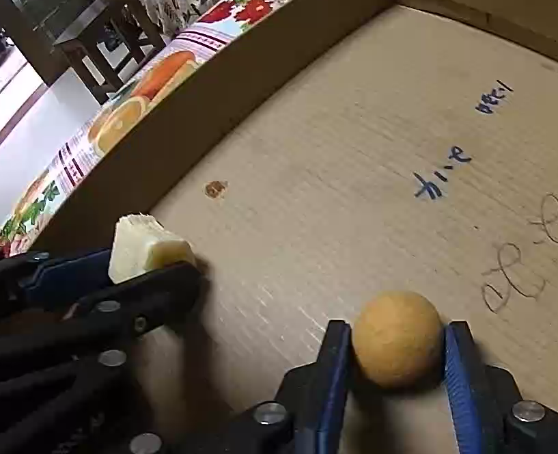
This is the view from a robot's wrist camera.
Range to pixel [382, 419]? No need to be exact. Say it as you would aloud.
five inches

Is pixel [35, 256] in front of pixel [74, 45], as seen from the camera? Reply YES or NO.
YES

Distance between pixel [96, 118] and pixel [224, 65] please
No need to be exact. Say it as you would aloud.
five inches

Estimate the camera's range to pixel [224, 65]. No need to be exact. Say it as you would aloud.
eight inches

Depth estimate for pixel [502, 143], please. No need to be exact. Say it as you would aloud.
six inches

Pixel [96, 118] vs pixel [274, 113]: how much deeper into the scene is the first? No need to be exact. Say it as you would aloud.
three inches

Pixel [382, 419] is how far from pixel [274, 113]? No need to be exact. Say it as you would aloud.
six inches

